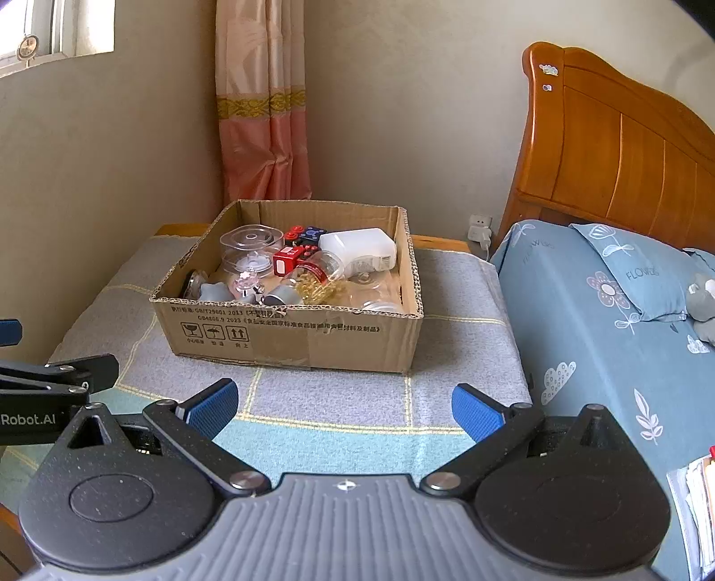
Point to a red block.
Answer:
(288, 259)

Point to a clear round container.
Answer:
(251,241)

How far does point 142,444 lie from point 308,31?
1.188 metres

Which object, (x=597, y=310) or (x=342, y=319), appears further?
(x=597, y=310)

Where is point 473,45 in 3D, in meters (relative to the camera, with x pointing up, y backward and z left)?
(0.845, -0.772, -0.415)

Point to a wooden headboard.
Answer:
(616, 147)

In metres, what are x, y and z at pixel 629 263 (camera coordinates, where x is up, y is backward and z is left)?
(0.117, -0.659, -0.778)

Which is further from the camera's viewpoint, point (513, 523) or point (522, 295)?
point (522, 295)

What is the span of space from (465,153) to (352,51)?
52.2cm

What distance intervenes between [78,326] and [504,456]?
480 millimetres

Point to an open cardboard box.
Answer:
(313, 339)

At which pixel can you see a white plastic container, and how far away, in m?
(358, 246), 0.404 m

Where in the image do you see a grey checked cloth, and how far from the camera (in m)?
[451,339], 0.371 m

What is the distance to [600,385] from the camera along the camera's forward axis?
466 mm

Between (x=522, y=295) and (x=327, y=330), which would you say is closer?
(x=327, y=330)

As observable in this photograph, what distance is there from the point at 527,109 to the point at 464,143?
27.8 cm

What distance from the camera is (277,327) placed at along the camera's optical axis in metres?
0.289

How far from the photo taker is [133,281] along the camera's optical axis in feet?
1.367

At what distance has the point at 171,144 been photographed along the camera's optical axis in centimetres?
60.9

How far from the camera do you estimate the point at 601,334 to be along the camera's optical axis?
1.806ft

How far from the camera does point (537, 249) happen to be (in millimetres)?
799

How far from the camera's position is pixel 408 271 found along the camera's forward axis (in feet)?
1.170

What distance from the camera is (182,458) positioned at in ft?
0.214
